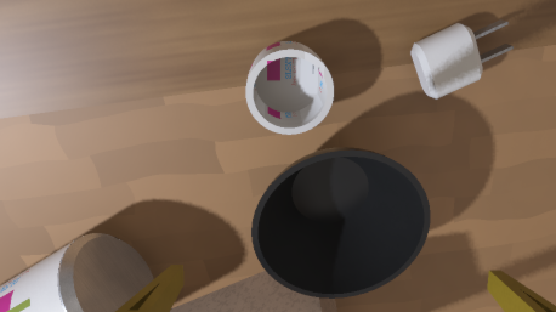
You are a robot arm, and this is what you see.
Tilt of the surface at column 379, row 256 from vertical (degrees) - 24 degrees
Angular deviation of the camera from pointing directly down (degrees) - 26 degrees
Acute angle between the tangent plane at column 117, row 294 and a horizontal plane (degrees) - 90 degrees
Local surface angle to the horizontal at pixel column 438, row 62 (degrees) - 1 degree
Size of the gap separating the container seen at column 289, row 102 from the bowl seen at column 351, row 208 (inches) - 0.4 inches
